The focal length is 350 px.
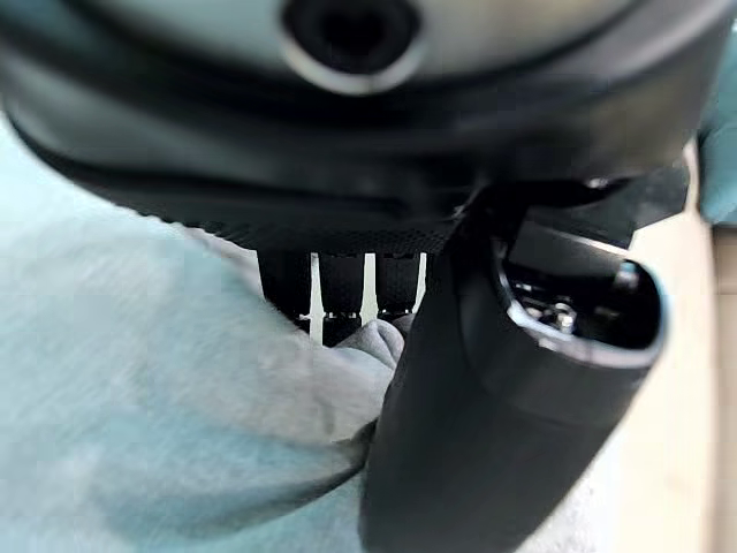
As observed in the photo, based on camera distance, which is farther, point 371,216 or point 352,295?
point 352,295

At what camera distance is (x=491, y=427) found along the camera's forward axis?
0.249ft

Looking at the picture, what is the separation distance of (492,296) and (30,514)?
0.442 feet

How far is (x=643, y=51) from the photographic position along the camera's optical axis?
0.043m

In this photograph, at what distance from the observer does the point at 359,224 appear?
0.068 metres

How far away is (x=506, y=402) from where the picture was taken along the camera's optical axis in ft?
0.229

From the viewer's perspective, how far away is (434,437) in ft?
0.283

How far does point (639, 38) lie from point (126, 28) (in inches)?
2.47

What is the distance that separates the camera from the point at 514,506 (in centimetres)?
8.0

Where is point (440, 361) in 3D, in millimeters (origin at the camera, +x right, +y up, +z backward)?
(12, -16, -77)

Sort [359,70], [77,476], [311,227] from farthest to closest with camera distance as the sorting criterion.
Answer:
[77,476]
[311,227]
[359,70]

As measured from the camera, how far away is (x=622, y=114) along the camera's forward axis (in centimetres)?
4.9

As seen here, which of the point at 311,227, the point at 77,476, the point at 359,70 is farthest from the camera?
the point at 77,476

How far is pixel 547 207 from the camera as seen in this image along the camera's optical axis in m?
0.059

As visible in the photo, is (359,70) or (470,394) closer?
(359,70)

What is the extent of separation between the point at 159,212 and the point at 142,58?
0.032 meters

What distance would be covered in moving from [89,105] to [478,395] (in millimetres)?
82

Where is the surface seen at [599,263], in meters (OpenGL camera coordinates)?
(0.037, 0.005, -0.061)

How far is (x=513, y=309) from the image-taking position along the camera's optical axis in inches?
2.42

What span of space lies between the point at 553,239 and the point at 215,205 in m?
0.060

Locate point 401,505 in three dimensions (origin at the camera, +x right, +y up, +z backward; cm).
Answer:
(0.4, -5.7, -9.3)

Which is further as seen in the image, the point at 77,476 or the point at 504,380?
the point at 77,476
